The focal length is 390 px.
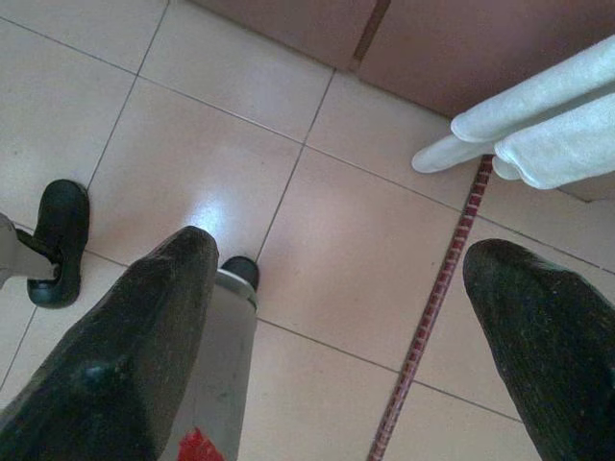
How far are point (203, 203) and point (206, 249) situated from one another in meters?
0.568

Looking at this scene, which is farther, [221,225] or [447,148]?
[221,225]

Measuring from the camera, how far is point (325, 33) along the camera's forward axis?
51.1cm

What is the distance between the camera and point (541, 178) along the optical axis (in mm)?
332

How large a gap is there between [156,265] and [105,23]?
27.79 inches

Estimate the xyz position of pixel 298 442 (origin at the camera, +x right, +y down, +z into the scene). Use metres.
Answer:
(-0.013, 0.368, 0.648)

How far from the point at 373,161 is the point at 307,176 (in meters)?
0.115

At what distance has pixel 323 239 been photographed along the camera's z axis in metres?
0.658

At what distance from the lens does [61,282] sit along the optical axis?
574mm

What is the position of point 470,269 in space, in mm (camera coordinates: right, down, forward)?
(42, 11, 98)

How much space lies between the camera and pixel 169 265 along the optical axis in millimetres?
75

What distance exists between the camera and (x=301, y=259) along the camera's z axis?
0.655 m

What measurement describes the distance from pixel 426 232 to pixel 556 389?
62.3 cm

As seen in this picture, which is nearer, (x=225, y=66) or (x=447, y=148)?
(x=447, y=148)

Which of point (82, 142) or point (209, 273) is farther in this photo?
point (82, 142)

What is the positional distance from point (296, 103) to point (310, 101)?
0.080ft

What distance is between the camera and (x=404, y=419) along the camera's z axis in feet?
2.174

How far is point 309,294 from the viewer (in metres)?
0.656

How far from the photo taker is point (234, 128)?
0.642 m

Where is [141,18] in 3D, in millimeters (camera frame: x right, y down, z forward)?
(-268, -334, 627)

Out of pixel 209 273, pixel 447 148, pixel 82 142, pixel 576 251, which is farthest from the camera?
pixel 576 251

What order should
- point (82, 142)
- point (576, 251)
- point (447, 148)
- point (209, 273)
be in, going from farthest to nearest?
point (576, 251) → point (82, 142) → point (447, 148) → point (209, 273)

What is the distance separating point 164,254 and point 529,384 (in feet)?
0.251
